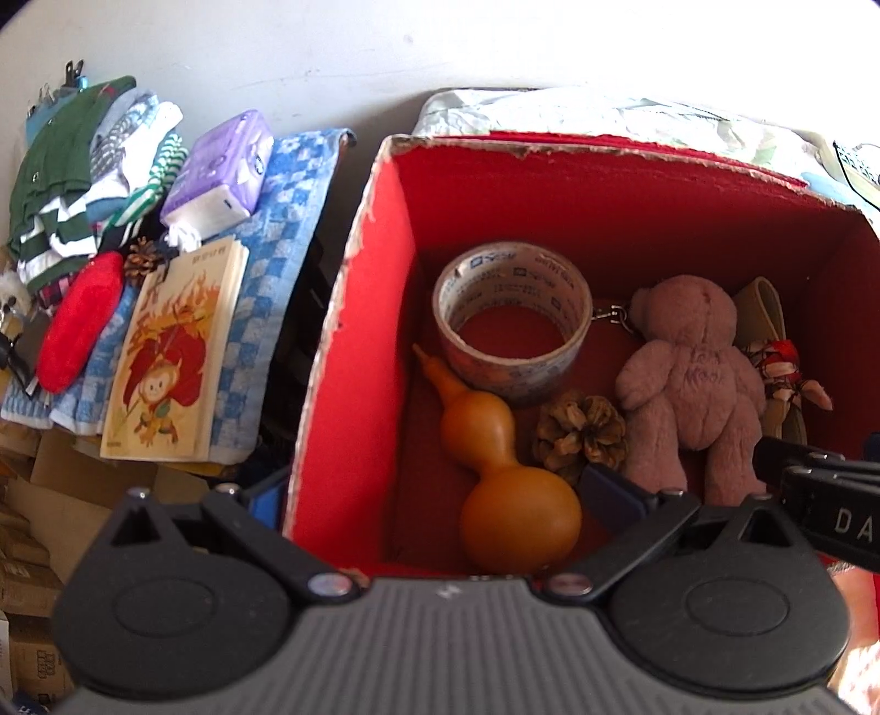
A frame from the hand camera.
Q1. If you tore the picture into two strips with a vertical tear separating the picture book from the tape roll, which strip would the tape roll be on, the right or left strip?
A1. right

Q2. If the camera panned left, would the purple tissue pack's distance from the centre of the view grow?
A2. no

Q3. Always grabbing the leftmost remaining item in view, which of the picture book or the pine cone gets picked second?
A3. the pine cone

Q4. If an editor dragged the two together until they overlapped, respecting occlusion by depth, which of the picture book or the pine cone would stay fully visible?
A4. the pine cone

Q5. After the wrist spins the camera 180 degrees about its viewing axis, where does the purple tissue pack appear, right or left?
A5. right

